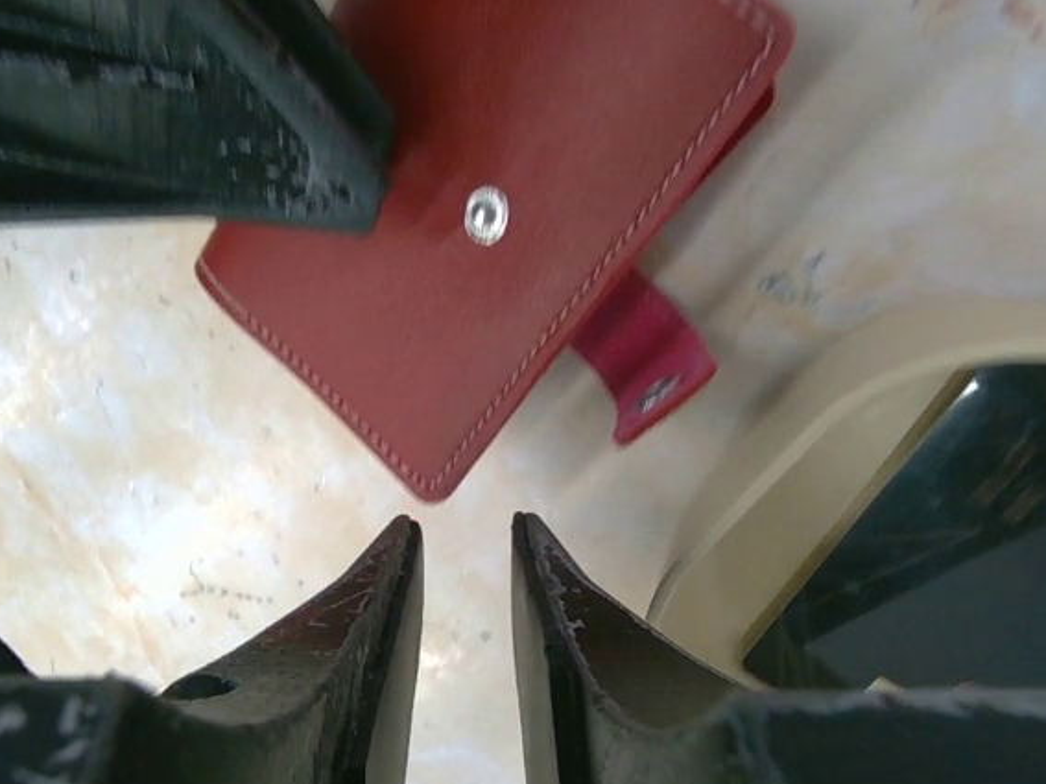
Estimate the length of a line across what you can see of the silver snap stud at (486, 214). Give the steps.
Real span: about 1.0 cm
Edges: (486, 187), (486, 246)
Apparent span = 246 - 187 = 59 px
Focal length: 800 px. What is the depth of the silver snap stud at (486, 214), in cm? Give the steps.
Distance from the camera = focal length * real span / apparent span = 800 * 1.0 / 59 = 13.6 cm
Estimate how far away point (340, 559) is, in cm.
21.2
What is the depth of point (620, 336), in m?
0.162
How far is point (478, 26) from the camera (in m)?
0.134
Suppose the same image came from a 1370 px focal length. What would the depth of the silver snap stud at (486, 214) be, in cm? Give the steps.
Distance from the camera = focal length * real span / apparent span = 1370 * 1.0 / 59 = 23.2 cm
